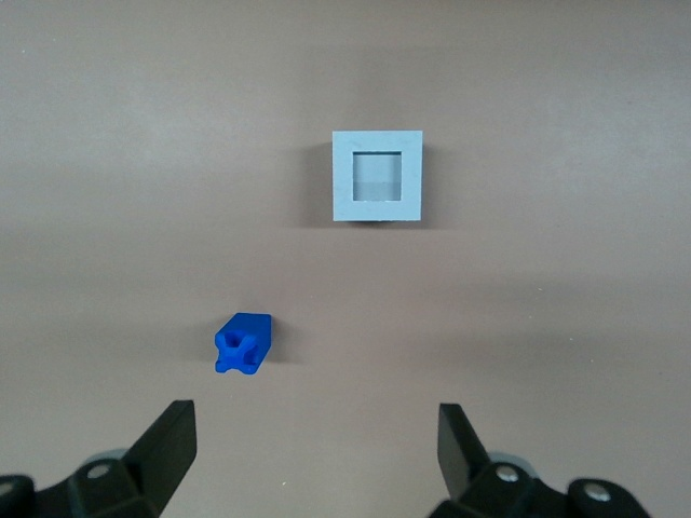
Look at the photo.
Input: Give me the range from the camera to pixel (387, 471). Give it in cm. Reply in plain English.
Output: Pixel (387, 471) is at a depth of 56.4 centimetres.
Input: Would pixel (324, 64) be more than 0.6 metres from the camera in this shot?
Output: No.
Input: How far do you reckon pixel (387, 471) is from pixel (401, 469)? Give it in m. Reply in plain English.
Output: The 3D distance between pixel (387, 471) and pixel (401, 469) comes to 0.019 metres.
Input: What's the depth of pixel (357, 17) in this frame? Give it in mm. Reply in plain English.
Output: The camera sees pixel (357, 17) at a depth of 472 millimetres.
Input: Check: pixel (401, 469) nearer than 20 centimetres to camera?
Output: No.
